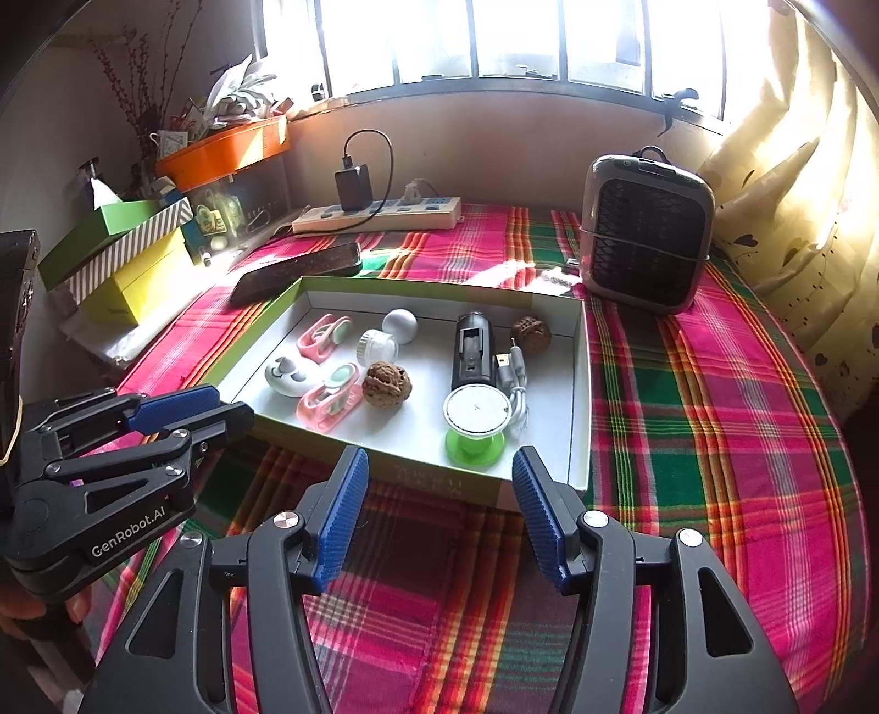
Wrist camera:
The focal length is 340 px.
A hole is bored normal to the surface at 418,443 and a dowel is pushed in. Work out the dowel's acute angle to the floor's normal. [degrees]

0°.

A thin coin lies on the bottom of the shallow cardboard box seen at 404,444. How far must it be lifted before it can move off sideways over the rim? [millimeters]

34 mm.

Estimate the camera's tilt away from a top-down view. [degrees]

48°.

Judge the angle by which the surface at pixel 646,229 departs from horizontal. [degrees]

84°.

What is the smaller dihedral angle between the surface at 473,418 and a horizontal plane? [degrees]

3°.

